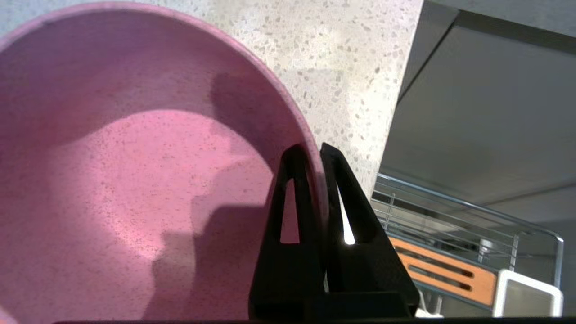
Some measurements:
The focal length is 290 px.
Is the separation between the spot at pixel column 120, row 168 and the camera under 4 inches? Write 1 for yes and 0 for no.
0
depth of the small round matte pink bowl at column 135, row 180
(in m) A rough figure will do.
Its depth is about 0.16 metres.
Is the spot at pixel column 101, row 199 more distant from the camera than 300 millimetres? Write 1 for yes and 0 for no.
0
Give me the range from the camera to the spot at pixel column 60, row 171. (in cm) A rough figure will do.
It's 15 centimetres away.
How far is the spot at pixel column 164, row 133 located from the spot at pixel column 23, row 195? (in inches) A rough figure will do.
About 3 inches apart.
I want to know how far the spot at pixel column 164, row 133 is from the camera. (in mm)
It's 162 millimetres away.
